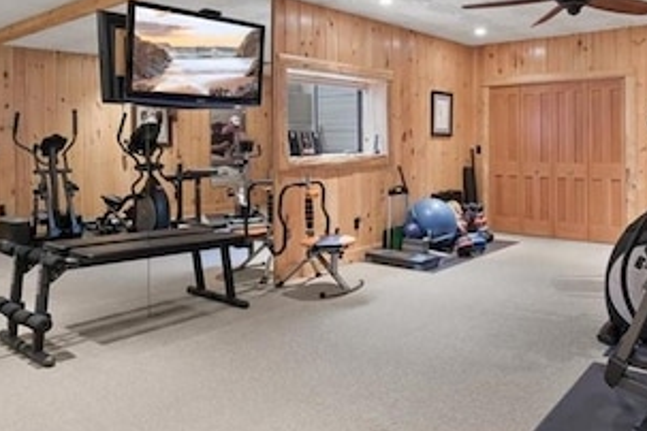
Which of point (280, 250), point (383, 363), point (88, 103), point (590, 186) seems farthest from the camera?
point (590, 186)

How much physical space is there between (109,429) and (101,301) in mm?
2095

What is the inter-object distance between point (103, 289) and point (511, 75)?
581 centimetres

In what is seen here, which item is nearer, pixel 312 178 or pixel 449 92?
pixel 312 178

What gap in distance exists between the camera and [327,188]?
6.23 m

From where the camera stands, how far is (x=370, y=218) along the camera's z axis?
6.84 meters

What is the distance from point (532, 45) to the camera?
24.6 feet

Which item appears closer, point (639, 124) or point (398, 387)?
point (398, 387)

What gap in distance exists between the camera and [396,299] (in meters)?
5.03

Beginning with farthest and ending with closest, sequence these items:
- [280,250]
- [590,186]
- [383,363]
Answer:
[590,186] > [280,250] > [383,363]

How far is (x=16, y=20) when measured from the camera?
4310 mm

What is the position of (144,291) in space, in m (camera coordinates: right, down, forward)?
(-1.45, 0.58, 5.19)

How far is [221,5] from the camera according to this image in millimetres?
5048

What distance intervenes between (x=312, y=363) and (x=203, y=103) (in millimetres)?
2330

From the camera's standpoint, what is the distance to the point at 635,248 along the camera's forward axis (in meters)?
3.79

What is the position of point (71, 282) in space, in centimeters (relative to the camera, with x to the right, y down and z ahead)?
(-197, 48, 508)

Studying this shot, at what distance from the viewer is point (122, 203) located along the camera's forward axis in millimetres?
4748

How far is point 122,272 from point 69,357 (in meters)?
1.47

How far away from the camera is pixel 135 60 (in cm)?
434

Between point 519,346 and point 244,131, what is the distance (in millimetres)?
3049

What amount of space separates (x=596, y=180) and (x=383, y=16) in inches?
141

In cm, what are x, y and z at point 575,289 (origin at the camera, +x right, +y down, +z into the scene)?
(233, 66, 514)

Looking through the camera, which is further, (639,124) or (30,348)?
(639,124)
